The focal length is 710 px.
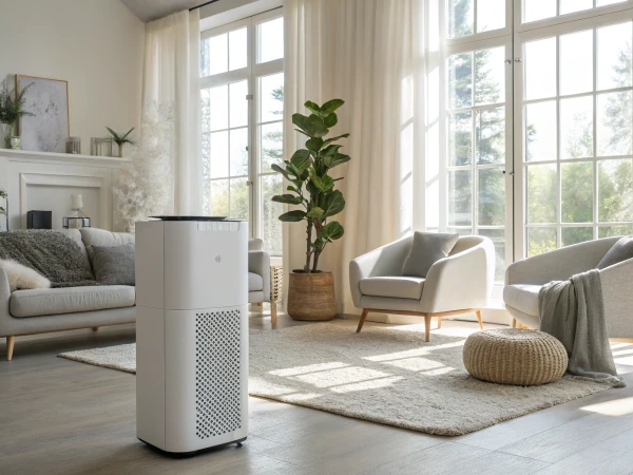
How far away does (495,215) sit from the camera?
18.4 feet

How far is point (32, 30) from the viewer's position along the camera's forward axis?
24.5ft

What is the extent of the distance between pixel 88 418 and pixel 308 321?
10.3ft

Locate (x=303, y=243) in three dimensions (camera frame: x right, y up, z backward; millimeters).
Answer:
(-122, -54, -6636)

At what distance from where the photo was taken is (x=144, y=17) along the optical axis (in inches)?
331

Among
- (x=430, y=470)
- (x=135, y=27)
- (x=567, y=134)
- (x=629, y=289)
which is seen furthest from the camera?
(x=135, y=27)

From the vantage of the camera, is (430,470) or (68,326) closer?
(430,470)

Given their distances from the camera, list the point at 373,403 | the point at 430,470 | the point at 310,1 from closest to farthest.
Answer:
the point at 430,470, the point at 373,403, the point at 310,1

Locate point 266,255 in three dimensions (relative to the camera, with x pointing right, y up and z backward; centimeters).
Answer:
(-41, -15, -582)

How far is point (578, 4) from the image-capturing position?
517 centimetres

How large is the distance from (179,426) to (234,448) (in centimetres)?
23

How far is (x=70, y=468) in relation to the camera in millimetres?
2324

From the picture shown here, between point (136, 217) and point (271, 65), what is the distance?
2.18 metres

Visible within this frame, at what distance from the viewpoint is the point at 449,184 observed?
5890mm

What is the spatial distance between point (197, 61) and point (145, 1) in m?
0.99

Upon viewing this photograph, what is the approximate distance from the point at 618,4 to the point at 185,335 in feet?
13.4

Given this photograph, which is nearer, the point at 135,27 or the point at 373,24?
the point at 373,24

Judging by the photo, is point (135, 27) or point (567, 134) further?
point (135, 27)

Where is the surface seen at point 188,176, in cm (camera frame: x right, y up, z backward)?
(-144, 68, -802)

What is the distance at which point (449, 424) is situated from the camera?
8.86ft

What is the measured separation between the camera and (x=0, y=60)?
7.22m

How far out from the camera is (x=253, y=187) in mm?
7616

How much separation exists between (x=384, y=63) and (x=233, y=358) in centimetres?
403
